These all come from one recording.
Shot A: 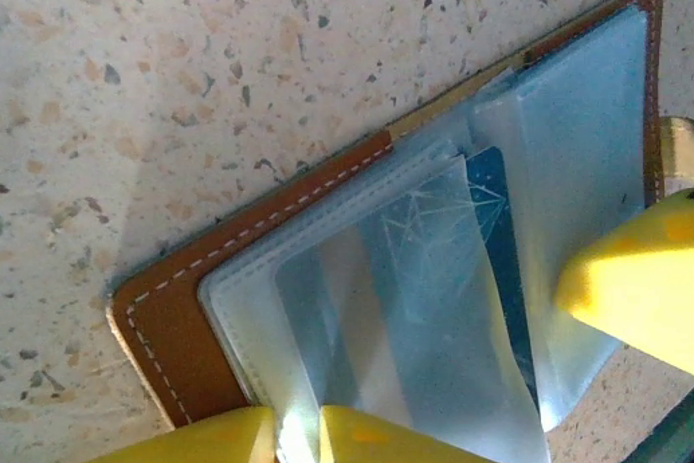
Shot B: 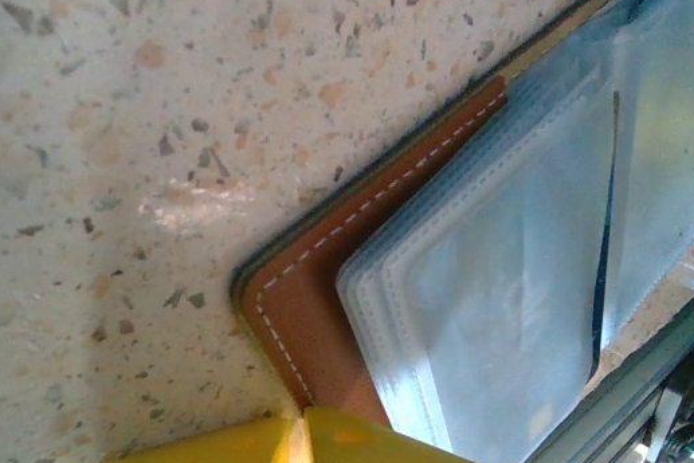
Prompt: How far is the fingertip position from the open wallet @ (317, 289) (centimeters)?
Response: 3.2

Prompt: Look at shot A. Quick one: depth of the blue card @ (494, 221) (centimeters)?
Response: 10.7

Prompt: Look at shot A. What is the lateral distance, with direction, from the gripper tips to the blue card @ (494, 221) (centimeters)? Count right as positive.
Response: 4.2

